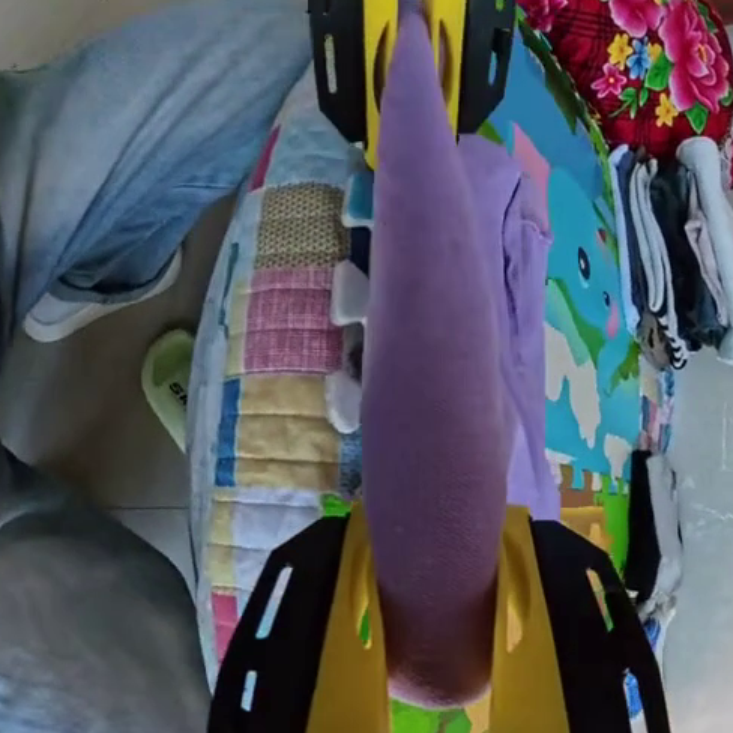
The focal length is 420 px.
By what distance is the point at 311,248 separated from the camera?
29.3 centimetres

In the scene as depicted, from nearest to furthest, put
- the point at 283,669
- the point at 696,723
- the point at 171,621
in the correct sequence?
1. the point at 283,669
2. the point at 171,621
3. the point at 696,723

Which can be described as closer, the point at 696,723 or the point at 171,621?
the point at 171,621

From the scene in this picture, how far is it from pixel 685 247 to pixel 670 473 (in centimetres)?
46.8

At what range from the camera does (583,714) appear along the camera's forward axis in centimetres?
4.4

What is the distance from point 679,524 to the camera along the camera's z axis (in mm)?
770

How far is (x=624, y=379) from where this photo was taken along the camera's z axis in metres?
0.64

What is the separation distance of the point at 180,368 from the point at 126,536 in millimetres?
347

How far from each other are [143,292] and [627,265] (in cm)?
78.0

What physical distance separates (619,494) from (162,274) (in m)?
0.79

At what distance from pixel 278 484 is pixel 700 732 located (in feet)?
3.96

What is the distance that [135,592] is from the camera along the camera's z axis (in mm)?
304

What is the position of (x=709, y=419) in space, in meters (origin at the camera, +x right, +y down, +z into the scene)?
(0.804, 0.069, 0.793)

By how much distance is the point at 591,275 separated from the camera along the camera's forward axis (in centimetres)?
56.3

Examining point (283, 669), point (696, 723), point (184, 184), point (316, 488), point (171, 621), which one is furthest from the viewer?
point (696, 723)

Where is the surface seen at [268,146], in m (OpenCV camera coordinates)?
(-0.084, -0.184, 0.339)

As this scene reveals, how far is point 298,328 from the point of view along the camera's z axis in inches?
10.89

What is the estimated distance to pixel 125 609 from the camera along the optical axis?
0.28 meters

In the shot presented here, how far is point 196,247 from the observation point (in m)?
0.74

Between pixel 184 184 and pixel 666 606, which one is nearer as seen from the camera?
pixel 184 184

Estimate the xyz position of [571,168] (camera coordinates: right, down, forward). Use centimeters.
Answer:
(28.0, -31.0, 56.7)

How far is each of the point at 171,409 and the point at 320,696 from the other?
659 millimetres

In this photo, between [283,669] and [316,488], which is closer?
[283,669]
